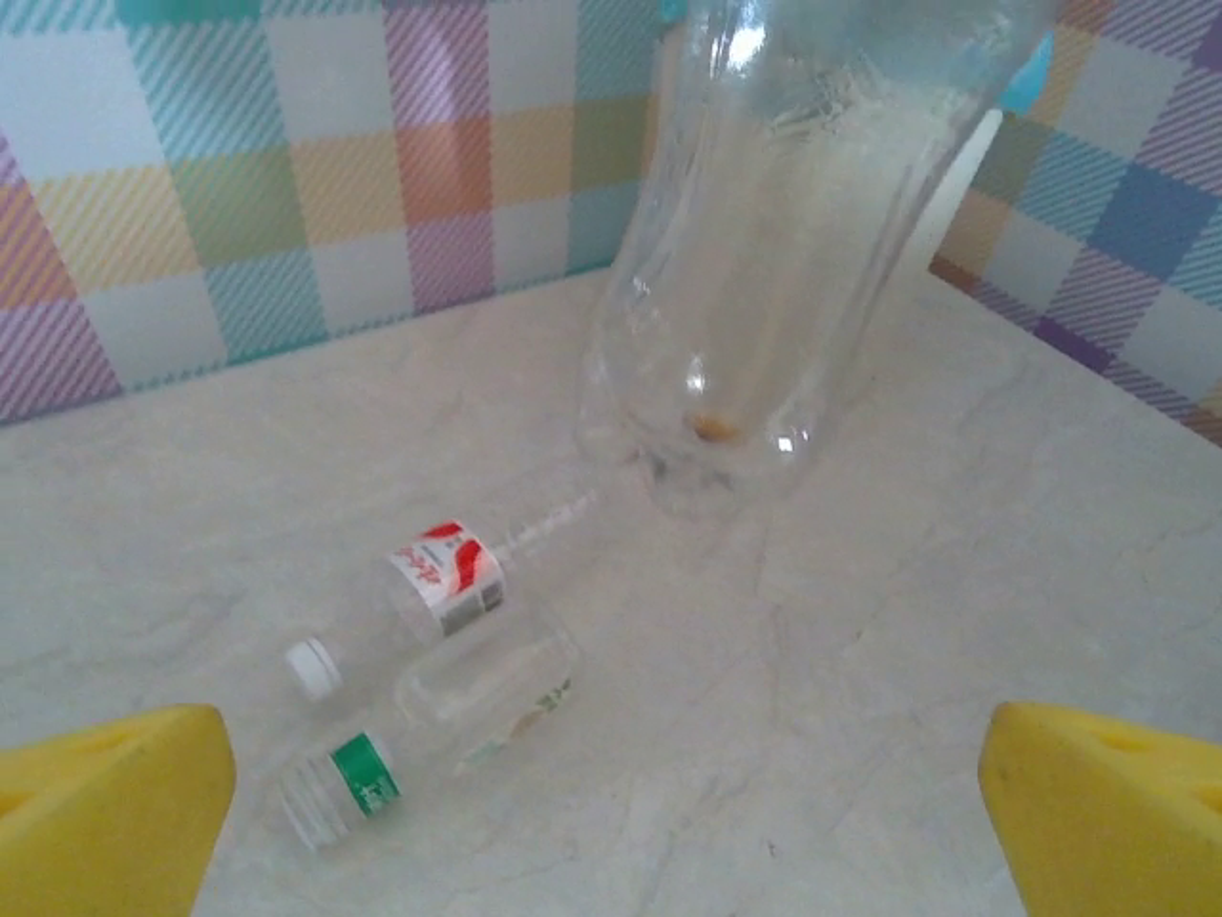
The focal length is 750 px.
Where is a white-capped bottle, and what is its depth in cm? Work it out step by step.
Pixel: (472, 696)
Edges: (283, 811), (569, 638)
Apparent size = √((569 − 283)² + (811 − 638)²) = 334 px
Actual size ≈ 16.1 cm
Depth = focal length × actual size / apparent size = 750 × 16.1 / 334 = 36.2 cm
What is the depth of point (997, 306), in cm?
88.5
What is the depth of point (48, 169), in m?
0.51
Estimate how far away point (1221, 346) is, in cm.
71.0
